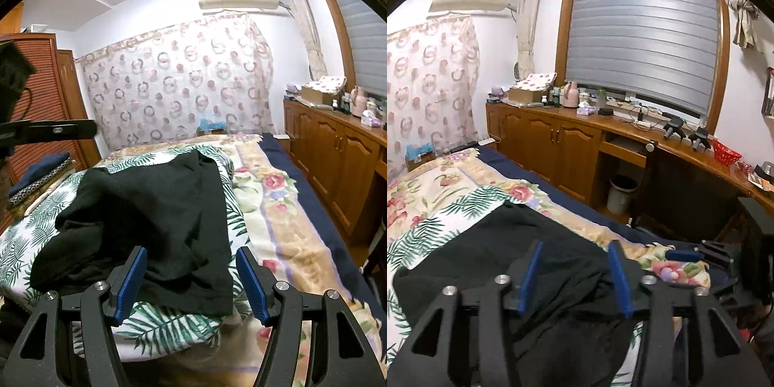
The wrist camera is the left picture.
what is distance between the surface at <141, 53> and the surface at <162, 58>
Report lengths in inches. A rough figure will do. I get 11 in.
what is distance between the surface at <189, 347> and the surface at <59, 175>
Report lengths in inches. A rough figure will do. I get 26 in.
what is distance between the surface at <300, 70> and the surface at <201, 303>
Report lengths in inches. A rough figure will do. I get 95 in.
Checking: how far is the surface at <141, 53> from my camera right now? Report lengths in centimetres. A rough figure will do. Maybe 167 cm.
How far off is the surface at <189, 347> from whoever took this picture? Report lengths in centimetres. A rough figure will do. Estimated at 13 cm.
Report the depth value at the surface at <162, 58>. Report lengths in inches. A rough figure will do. 67 in or so.
